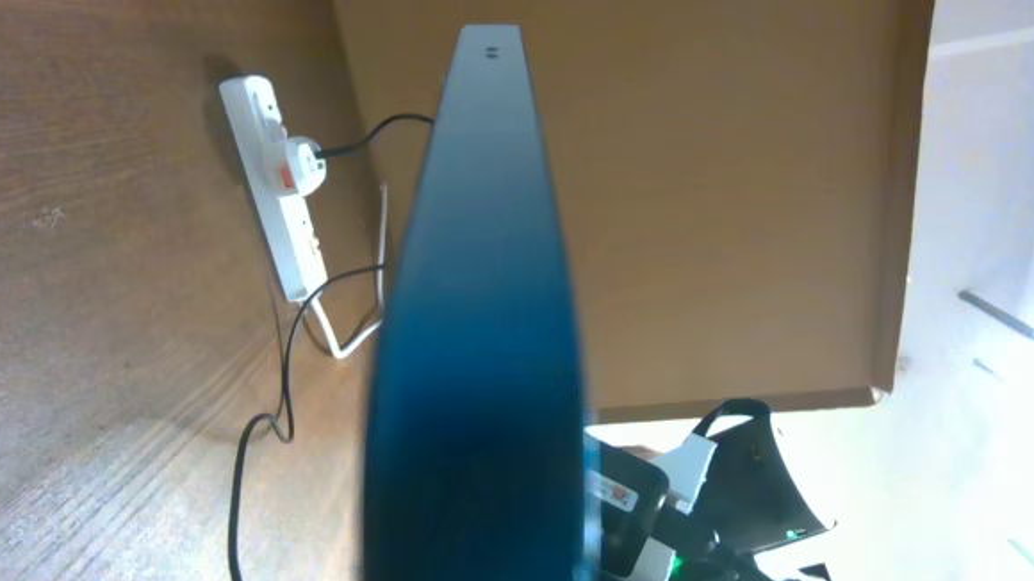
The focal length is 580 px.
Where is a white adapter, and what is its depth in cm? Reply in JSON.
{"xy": [286, 170], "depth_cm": 50.3}
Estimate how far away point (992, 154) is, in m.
2.106
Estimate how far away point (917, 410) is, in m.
2.547
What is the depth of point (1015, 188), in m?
2.151
